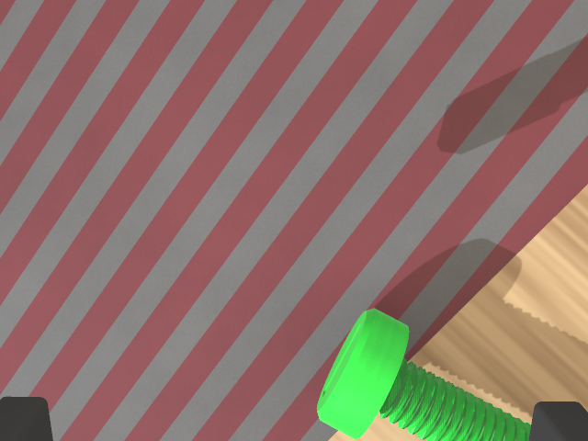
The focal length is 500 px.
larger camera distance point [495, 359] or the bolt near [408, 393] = point [495, 359]
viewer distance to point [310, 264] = 175 millimetres
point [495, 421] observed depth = 145 millimetres
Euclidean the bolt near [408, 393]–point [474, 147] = 82 millimetres
